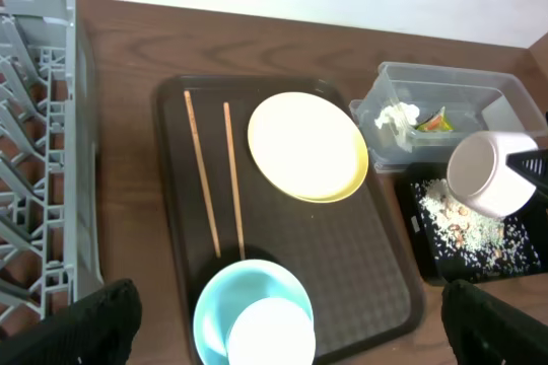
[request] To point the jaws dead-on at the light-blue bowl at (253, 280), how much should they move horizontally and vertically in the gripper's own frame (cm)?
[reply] Left: 3.6 cm, then down: 17.0 cm
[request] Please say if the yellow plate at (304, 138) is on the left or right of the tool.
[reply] Right
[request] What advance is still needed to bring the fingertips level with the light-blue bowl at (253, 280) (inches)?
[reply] 7.6 in
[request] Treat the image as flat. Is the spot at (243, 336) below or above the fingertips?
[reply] Below
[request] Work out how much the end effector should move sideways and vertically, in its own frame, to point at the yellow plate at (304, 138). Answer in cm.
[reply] Right: 2.5 cm, then down: 8.7 cm
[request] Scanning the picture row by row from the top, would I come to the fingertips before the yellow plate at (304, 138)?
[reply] No
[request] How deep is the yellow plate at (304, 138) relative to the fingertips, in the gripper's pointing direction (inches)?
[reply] 16.1 in
